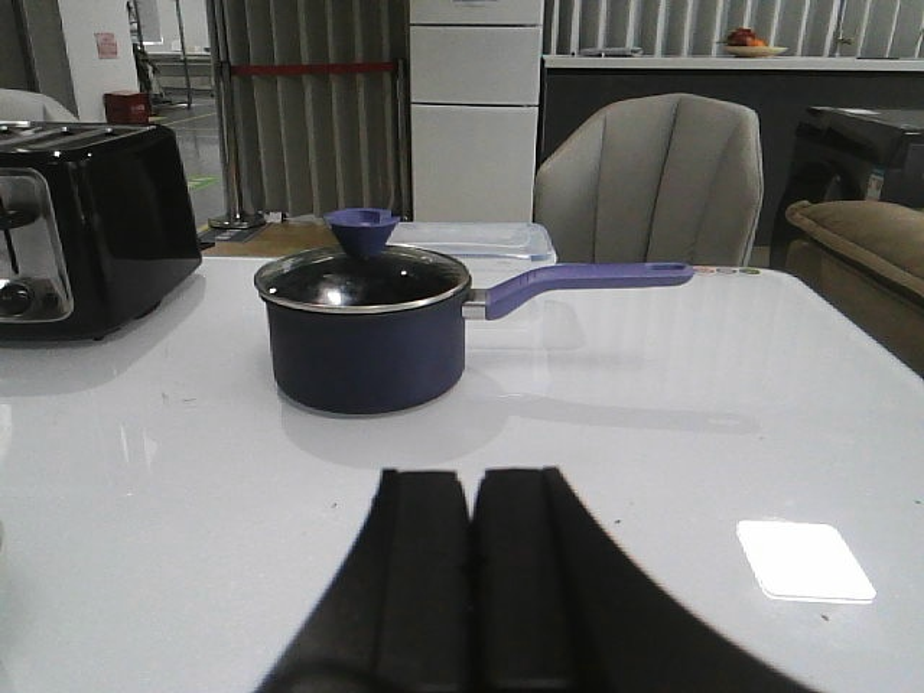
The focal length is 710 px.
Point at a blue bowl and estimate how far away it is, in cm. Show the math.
Position in the image: (361, 230)
Edge pixels: (362, 208), (362, 259)
Size in pixels = 259 − 208 = 51 px
Actual size ≈ 4.2 cm
Distance = focal length × actual size ÷ size in pixels = 710 × 4.2 ÷ 51 = 58.5 cm
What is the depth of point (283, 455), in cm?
49.3
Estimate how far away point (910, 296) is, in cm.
126.1
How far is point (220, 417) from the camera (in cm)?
54.3
